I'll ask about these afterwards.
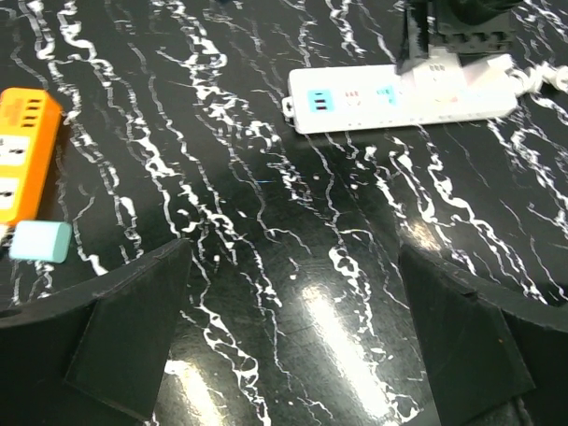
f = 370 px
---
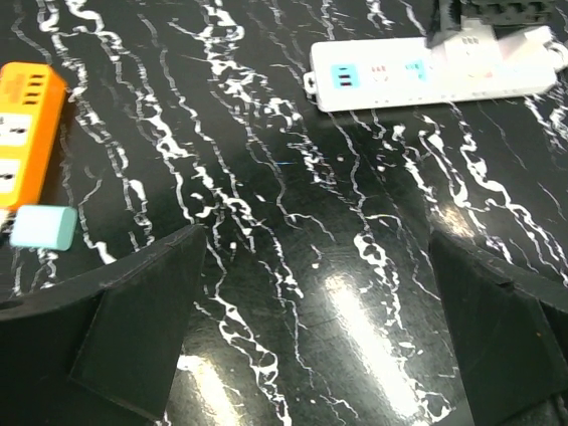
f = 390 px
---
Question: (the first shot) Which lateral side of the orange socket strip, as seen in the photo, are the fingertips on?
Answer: Right.

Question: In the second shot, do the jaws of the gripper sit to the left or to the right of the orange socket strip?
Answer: Right.

